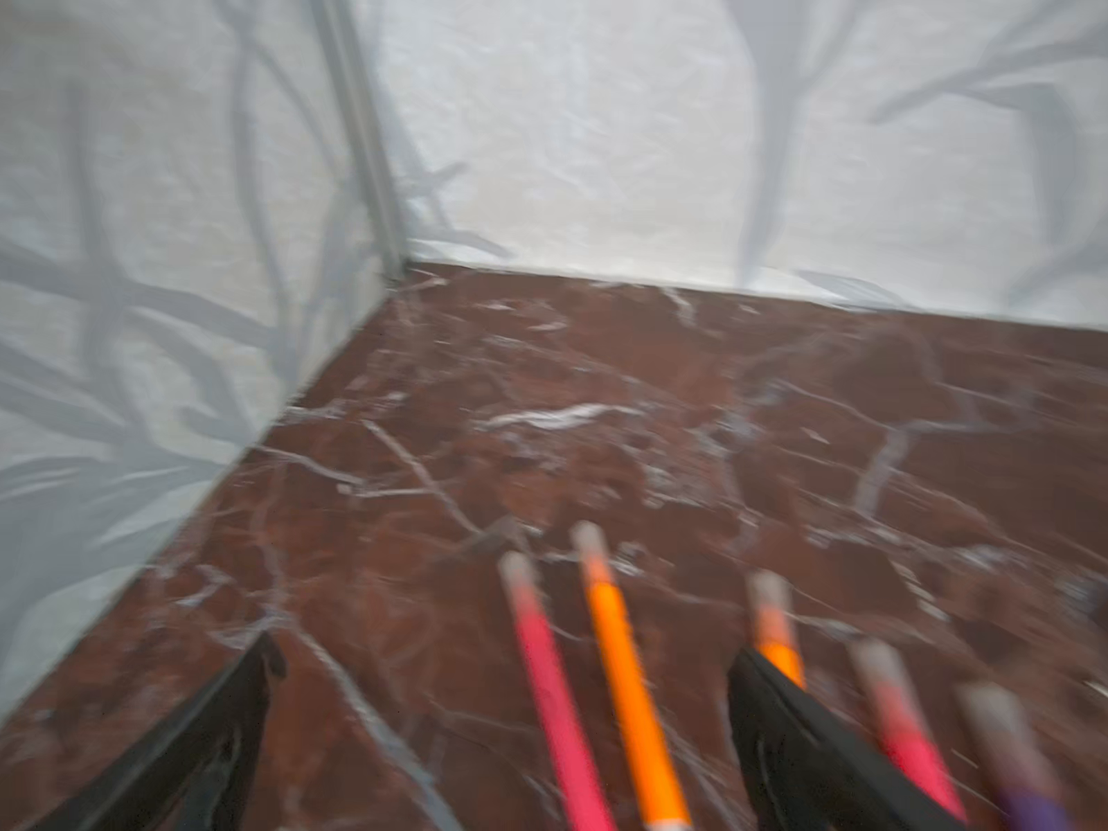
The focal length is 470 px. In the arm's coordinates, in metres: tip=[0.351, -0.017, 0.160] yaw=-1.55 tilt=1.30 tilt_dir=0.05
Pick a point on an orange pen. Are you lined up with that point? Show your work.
Orange pen: pixel (640, 754)
Going straight down, the gripper lands at: (526, 825)
Gap right in the image ≈ 0.049 m
Gap up in the image ≈ 0.019 m
Image right, in the arm's axes = (cos(yaw), sin(yaw)) = (cos(-1.55), sin(-1.55)) = (0.021, -1.000)
Image up, in the arm's axes = (-sin(yaw), cos(yaw)) = (1.000, 0.021)
Move = gap right × image right + gap up × image up = 0.049 × (0.021, -1.000) + 0.019 × (1.000, 0.021) = (0.020, -0.049) m
Goal = tip + move = (0.351, -0.017) + (0.020, -0.049) = (0.371, -0.066) m
Length of the move = √(0.020² + (-0.049)²) = 0.053 m
Lined up (within 0.02 m)? 0.053 ≥ 0.02, so no
